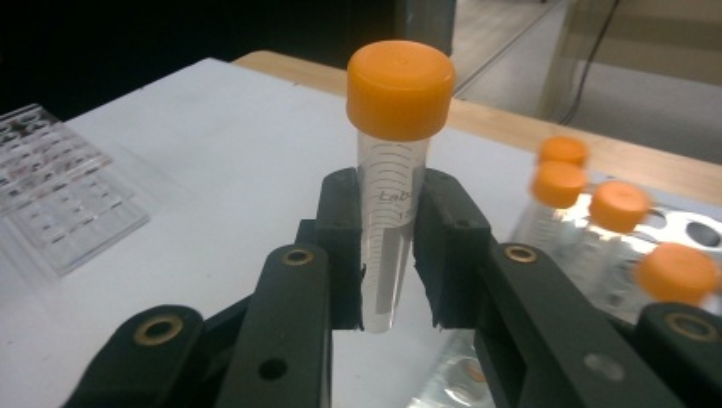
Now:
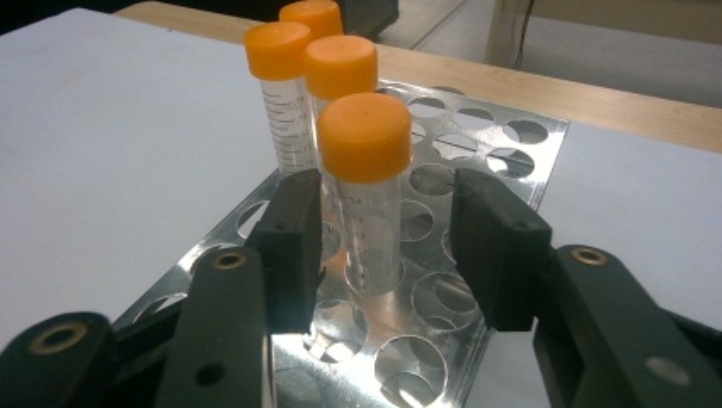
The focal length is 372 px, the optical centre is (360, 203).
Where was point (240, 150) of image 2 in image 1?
hidden
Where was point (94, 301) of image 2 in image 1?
hidden
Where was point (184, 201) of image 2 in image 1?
hidden
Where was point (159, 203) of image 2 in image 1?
hidden
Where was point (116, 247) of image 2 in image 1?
hidden
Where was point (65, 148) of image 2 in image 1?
[236, 196]
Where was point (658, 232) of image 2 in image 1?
out of view
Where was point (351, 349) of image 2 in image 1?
out of view
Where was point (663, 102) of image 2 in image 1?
out of view
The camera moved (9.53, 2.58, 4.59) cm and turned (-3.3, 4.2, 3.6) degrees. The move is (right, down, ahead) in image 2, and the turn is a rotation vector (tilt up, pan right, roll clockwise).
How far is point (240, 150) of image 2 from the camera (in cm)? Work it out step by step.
Match in image 1: hidden, so can't triangulate
Depth ≈ 28.4 cm
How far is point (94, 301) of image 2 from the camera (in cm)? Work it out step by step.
Match in image 1: hidden, so can't triangulate
Depth ≈ 20.1 cm
